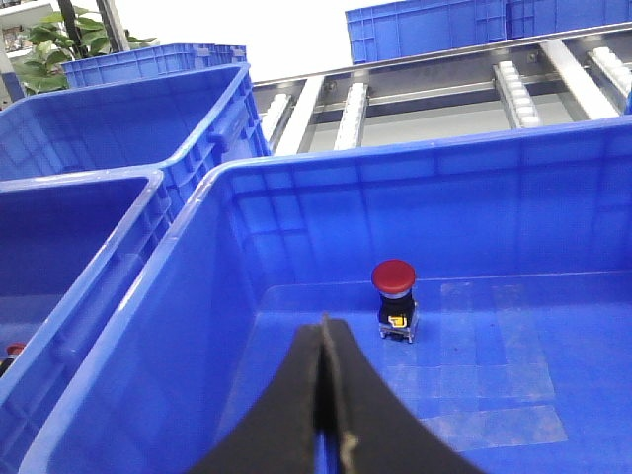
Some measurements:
Question: Is the red button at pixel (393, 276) wider than what fits between fingers that open to 0.6 in? Yes or no?
Answer: Yes.

Question: does moving the red button to the blue crate at pixel (154, 61) mean bringing it closer to the camera or farther from the camera?
Answer: farther

Question: Taking the blue crate at pixel (154, 61) as the fixed target, in which direction, right or left, must the red button travel within the frame?
Answer: left

